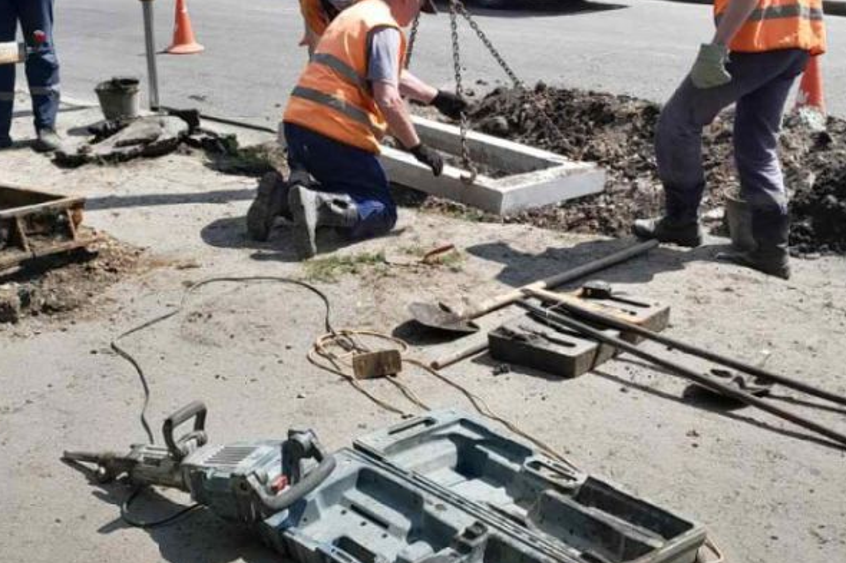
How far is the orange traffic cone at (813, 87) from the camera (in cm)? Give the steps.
Edge pixels: (813, 56), (818, 117)
Actual span: about 31.1 cm
Span in pixels = sqrt((818 - 813)^2 + (117 - 56)^2) = 61 px
Focal length: about 1310 px
Distance = focal length * actual span / span in pixels = 1310 * 31.1 / 61 = 667.9 cm
